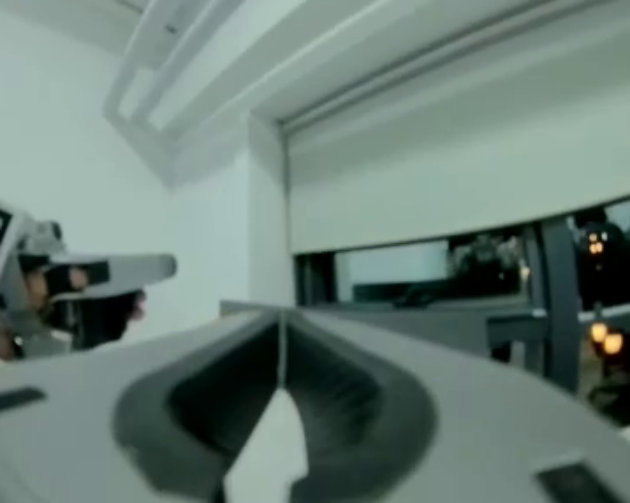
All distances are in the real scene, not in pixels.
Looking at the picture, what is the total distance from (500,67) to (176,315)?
177.3cm

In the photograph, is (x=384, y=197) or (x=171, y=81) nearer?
(x=384, y=197)

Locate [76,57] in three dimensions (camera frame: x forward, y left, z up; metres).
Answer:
(0.969, 1.505, 1.153)

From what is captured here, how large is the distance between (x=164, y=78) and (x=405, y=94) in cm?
112.4

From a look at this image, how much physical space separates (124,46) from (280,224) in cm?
177.7

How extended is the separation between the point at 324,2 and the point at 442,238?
899mm

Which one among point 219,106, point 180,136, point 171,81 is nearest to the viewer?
point 171,81

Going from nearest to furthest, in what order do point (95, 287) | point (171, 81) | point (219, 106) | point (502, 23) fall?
point (95, 287) < point (502, 23) < point (171, 81) < point (219, 106)

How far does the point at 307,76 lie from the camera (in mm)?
840

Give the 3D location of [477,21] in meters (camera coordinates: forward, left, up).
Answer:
(0.582, -0.552, 0.681)

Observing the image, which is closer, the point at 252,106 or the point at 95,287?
the point at 95,287

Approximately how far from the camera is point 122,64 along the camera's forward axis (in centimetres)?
82.5

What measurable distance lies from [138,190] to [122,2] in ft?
5.420

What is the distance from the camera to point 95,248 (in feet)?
3.769

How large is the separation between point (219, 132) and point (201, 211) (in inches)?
16.69

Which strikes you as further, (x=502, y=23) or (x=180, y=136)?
(x=180, y=136)

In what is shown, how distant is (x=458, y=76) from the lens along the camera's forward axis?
692mm

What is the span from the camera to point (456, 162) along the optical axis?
72.8cm

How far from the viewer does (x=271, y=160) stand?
3.666 ft

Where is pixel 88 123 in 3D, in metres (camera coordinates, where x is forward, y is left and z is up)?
(1.091, 1.322, 0.686)

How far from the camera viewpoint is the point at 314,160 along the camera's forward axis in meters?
1.068

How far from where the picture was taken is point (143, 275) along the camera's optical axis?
0.633 ft

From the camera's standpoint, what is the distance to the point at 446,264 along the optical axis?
0.860 m
